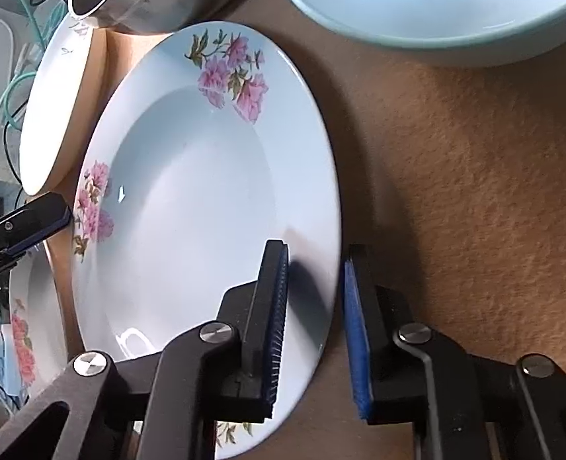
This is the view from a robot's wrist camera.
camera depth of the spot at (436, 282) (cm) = 12.2
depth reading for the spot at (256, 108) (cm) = 14.8
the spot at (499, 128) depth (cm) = 11.0
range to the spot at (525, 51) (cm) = 7.1
